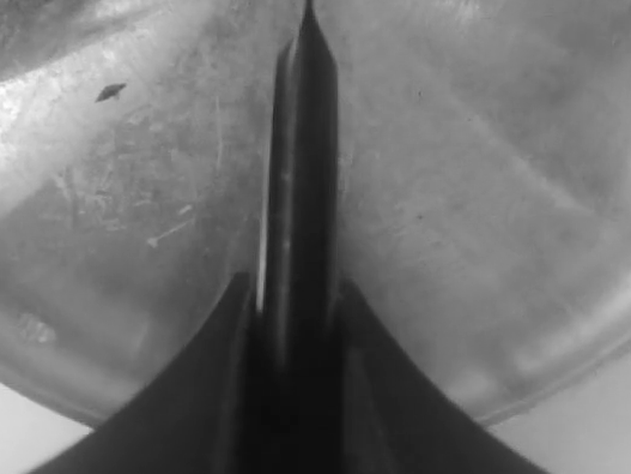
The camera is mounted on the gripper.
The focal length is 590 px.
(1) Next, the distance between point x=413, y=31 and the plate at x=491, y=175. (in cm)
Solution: About 4.2 centimeters.
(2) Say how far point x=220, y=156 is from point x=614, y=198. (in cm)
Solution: Straight line: 10.3 centimeters.
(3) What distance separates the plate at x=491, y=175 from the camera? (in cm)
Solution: That's 15.4 centimeters.
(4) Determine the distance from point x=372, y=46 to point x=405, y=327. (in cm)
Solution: Around 7.3 centimeters, point to point.
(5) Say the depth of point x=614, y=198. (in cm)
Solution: Estimated at 15.7 centimeters.
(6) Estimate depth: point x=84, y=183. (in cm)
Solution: Somewhere near 15.1 centimeters.
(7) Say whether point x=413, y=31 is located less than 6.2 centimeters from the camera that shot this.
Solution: no
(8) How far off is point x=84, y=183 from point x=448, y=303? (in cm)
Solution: They're about 10.0 centimeters apart.
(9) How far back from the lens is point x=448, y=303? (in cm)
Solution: It's about 15.8 centimeters away.
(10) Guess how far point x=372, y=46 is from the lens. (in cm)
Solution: Around 15.0 centimeters.
